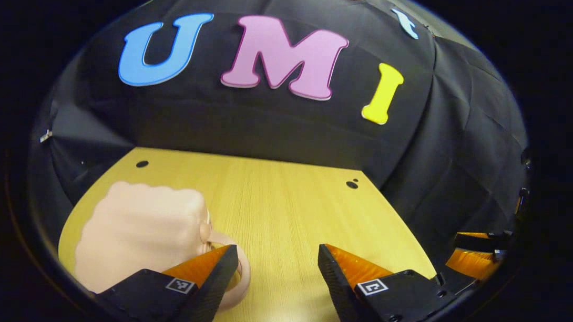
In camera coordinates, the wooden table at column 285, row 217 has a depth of 44.9 cm.
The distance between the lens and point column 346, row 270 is 8.4 cm.
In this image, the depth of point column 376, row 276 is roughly 6.9 cm.
